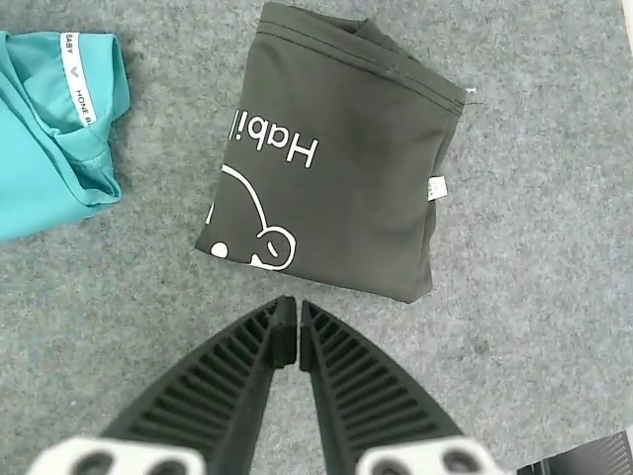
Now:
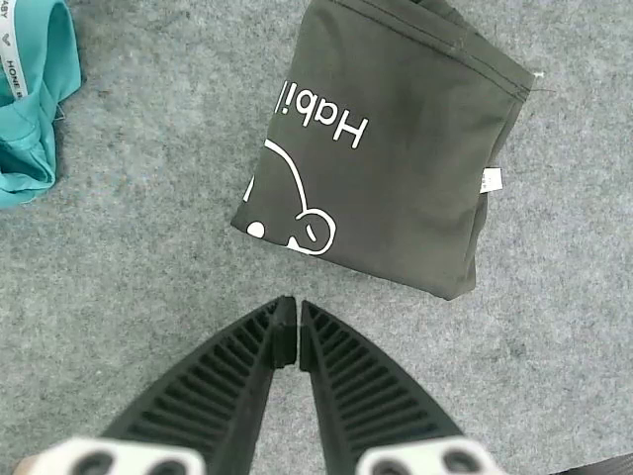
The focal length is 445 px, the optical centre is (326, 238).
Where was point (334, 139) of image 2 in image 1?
[288, 160]
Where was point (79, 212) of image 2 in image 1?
[46, 246]
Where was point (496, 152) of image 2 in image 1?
[438, 163]
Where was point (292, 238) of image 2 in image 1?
[254, 256]
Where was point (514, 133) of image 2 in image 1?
[455, 144]
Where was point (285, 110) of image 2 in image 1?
[238, 136]
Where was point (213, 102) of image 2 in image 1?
[170, 134]
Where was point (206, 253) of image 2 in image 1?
[173, 277]
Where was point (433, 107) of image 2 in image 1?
[377, 125]
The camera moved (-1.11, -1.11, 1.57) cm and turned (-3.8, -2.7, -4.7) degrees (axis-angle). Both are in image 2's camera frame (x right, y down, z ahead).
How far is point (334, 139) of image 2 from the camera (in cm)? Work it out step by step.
In image 1: (288, 160)
Lens distortion: small
With the camera's turn undone = (288, 160) rotated by (3.8, 2.7, 4.7) degrees = (316, 127)
Parallax in x = 316 - 334 = -18 px
Pixels from centre = 316 - 326 = -10 px
Depth = (focal length * move right - pixels from centre * move ahead) / parallax = (445 * (-1.11) - (-10) * 1.57) / (-18) = (-493.95 - (-15.7)) / (-18) = -478.25 / (-18) = 26.6 cm
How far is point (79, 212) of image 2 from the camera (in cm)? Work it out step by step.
In image 1: (46, 246)
Lens distortion: small
With the camera's turn undone = (46, 246) rotated by (3.8, 2.7, 4.7) degrees = (75, 195)
Parallax in y = 195 - 212 = -17 px
Pixels from centre = 195 - 238 = -43 px
Depth = (focal length * move down - pixels from centre * move ahead) / parallax = (445 * (-1.11) - (-43) * 1.57) / (-17) = (-493.95 - (-67.51)) / (-17) = -426.44 / (-17) = 25.1 cm
